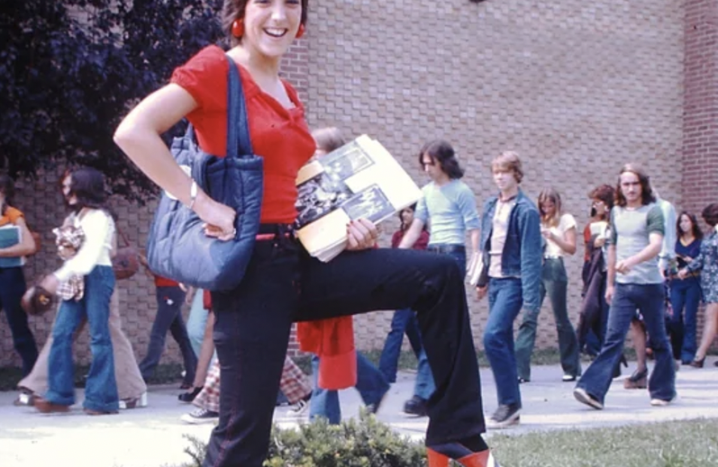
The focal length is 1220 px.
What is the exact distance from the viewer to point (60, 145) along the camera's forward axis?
11768 mm

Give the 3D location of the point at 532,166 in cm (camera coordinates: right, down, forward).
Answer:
(261, -101, 1868)

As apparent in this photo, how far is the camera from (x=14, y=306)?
991cm

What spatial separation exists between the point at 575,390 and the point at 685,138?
1100cm

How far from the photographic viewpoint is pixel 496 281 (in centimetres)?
925

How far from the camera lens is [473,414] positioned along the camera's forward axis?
3.56 metres

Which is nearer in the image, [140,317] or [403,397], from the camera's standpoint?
[403,397]

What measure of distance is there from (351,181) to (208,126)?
47cm

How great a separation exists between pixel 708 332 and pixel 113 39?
757 cm

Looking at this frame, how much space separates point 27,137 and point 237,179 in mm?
7773

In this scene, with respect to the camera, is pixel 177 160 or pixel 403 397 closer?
pixel 177 160

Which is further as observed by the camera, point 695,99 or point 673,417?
point 695,99

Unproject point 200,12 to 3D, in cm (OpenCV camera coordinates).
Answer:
(-168, -235, 1296)

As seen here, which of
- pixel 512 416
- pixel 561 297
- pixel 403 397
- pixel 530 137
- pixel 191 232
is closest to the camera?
pixel 191 232

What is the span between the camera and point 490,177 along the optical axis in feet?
59.1

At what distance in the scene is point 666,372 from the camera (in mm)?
10482

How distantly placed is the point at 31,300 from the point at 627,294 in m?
4.83

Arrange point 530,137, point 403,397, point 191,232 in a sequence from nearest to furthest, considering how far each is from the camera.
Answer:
1. point 191,232
2. point 403,397
3. point 530,137

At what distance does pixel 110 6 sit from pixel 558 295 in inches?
228

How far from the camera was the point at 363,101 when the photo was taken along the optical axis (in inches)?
670

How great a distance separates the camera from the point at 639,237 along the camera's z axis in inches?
403

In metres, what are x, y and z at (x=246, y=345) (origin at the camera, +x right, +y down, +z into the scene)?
(-0.31, 0.31, 3.39)

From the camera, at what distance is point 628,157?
1960 centimetres
